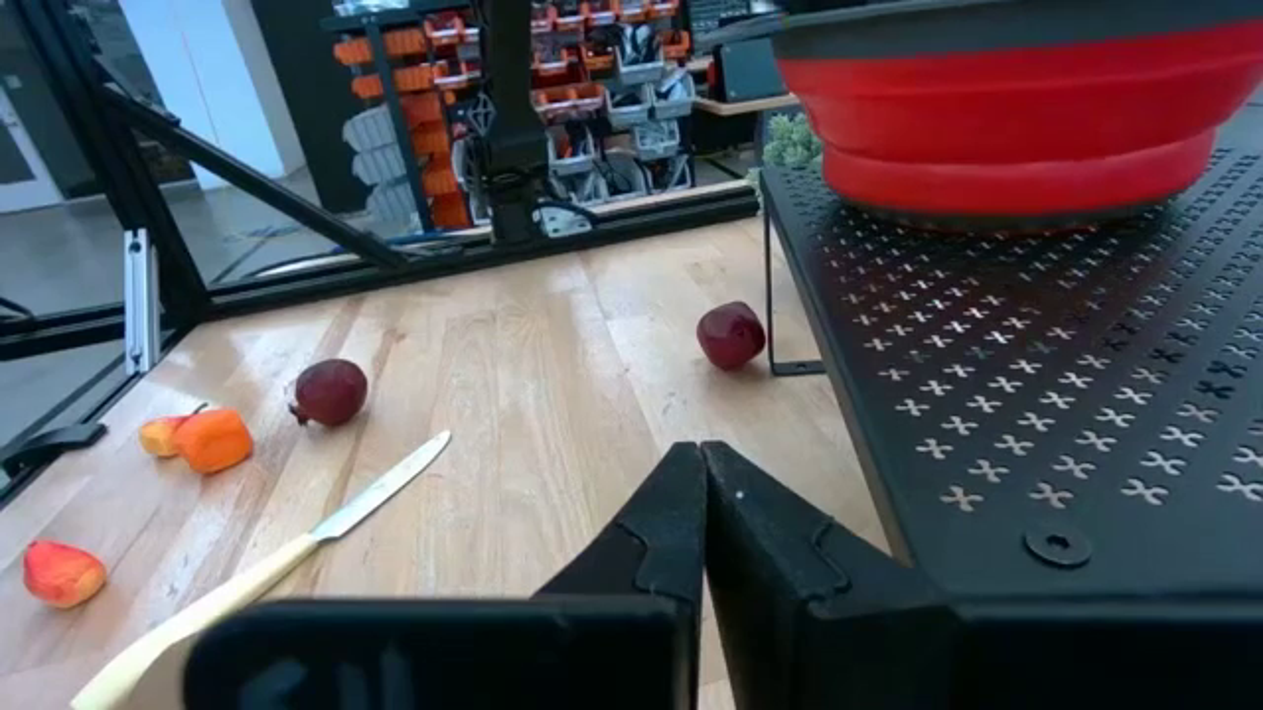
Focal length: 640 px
To stop the dark red fruit at pixel (731, 328) from being pushed sideways into the longer orange-red fruit at pixel (64, 572), which side of the dark red fruit at pixel (731, 328) should a stopper go on, left or right, as the camera sees it?
=> left
Sweeping your gaze up the frame from its lower edge, which would you notice first, the knife at pixel (115, 679) or the dark red fruit at pixel (731, 328)?
=> the knife
To make 'the knife at pixel (115, 679) is ___ the camera than the dark red fruit at pixel (731, 328)' false, which would you put in the blank, closer to or farther from?
=> farther from
In a depth visualization where nearer surfaces are drawn brighter, which would appear brighter, the dark red fruit at pixel (731, 328) or the knife at pixel (115, 679)?
=> the knife
Would the longer orange-red fruit at pixel (64, 572) have to shift left in the image to move horizontally toward the dark red fruit at pixel (731, 328)?
=> no
To push the knife at pixel (115, 679) aside, should the gripper travel along the left or right part of the frame?
=> left
